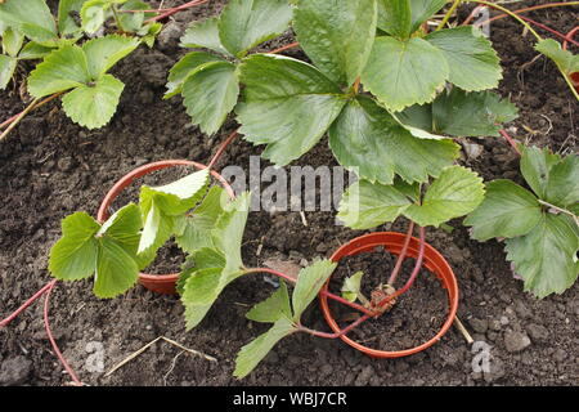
Operator: Ignore everything else; how wide is the red plastic plant pot at (124, 183) (centimeters)? Digits only.
Robot: 9.3
Operator: Length of the straight line joining the plant stem at (323, 292) and the green strawberry leaf at (223, 274) (centimeters)? Digits only.
Robot: 8.4
Operator: How wide does the dried twig on soil at (152, 344) measure (centimeters)? Digits only.
Robot: 0.2
Operator: Next: the red plastic plant pot at (124, 183) or the green strawberry leaf at (223, 274), which is closer to the camera?
Robot: green strawberry leaf
Operator: Determine the length of the green strawberry leaf at (223, 274). In centimeters, please. Digits only.
Robot: 9.1
